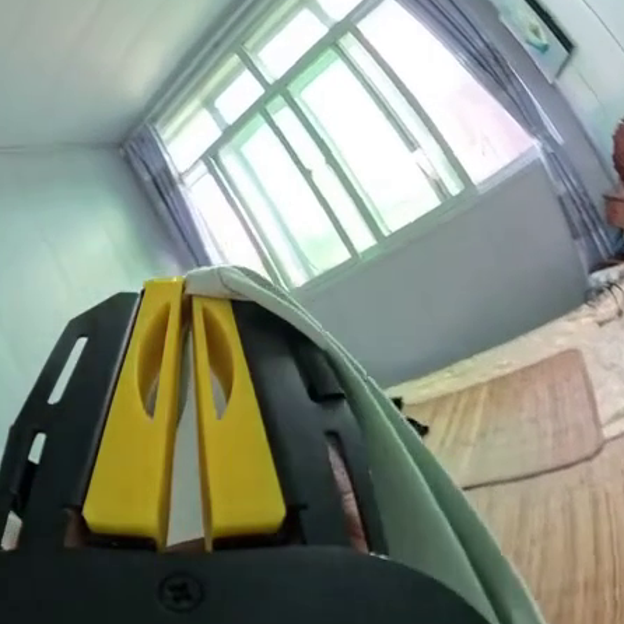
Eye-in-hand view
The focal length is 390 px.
- Using depth, how far is the spot at (42, 98) from the spot at (181, 189)?
A) 1.86m
B) 1.19m
C) 4.49m
D) 2.89m
- A
- How far does the camera sit from the spot at (375, 73)?
A) 10.30m
B) 3.28m
C) 1.85m
D) 5.81m
- B
- So how far is the spot at (217, 181) from the spot at (515, 276)?
A) 2.05m
B) 7.41m
C) 3.14m
D) 4.83m
- C
- Find the distance between the spot at (515, 276) and the camera.
A) 6.09m
B) 3.14m
- B
- How far apart are the spot at (197, 182) and the spot at (375, 73) in real space, point to point?
A) 4.35m
B) 2.34m
C) 8.08m
- B
